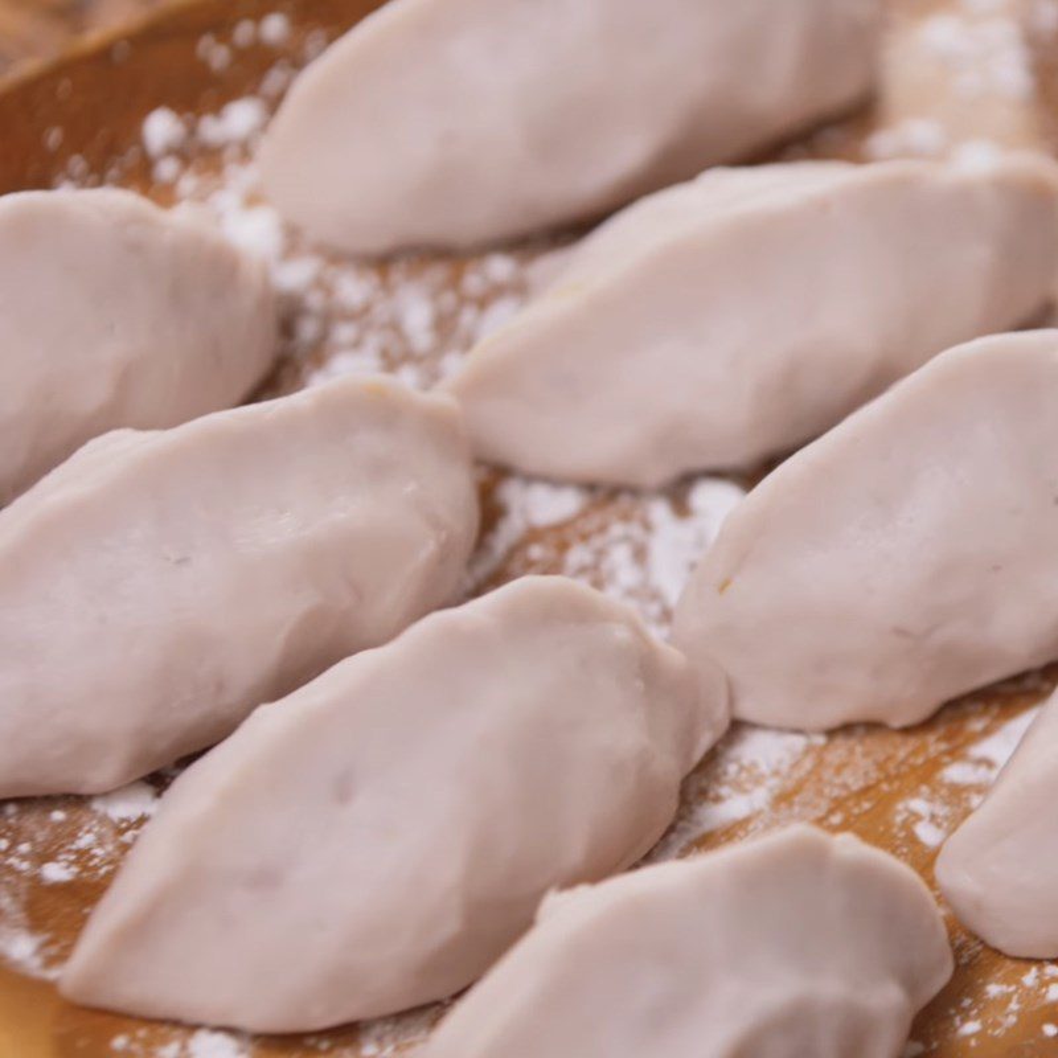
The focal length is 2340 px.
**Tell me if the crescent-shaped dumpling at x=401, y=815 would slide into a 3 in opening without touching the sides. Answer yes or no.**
Yes.

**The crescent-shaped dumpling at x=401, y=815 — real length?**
3.3 in.

